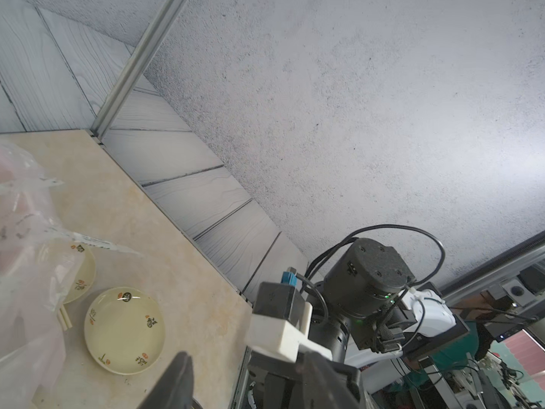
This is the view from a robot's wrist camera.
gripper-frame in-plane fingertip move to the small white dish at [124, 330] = left by 212 mm, down by 294 mm
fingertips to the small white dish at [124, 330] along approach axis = 260 mm
